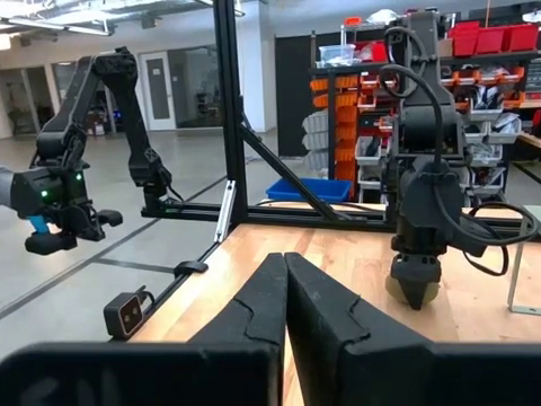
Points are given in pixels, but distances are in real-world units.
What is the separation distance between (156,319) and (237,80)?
52.0 centimetres

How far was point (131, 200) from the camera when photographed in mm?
3887

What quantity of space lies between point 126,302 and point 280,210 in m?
0.481

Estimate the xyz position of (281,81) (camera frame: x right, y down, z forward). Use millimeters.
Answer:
(131, -1568, 4718)

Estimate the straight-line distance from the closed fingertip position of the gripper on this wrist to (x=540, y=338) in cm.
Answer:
50.9

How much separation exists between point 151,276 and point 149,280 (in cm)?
3.5

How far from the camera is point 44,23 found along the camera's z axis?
481.3 centimetres

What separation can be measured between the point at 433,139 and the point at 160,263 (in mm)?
2359

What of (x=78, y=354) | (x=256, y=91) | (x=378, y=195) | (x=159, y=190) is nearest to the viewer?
(x=78, y=354)

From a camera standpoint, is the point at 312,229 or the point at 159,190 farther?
the point at 159,190

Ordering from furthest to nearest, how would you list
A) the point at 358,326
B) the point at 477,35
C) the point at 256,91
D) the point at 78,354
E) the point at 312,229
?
the point at 256,91
the point at 477,35
the point at 312,229
the point at 358,326
the point at 78,354

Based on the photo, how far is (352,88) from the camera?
8.659ft

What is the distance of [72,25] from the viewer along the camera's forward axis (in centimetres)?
497.2

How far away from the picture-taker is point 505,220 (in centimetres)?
77.2

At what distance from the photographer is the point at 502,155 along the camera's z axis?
2.144m

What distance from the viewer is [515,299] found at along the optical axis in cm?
54.6

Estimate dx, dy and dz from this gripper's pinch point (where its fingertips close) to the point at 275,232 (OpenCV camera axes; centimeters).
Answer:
(0.7, 4.9, 71.2)

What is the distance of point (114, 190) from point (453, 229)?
170.85 inches

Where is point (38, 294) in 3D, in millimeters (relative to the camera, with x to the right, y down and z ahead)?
(-1469, 583, 2186)

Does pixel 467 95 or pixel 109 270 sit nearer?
pixel 467 95

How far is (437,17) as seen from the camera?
0.538m

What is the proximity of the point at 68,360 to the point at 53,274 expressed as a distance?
2.868 m

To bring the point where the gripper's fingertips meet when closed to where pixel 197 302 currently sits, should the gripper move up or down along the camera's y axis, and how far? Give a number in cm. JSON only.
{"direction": "down", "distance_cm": 13.9}

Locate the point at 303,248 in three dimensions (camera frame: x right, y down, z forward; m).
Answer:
(0.065, 0.092, 0.734)

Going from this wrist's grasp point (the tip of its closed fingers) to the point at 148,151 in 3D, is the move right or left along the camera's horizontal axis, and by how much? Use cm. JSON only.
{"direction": "left", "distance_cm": 31.0}

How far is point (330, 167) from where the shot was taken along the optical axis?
2953 millimetres
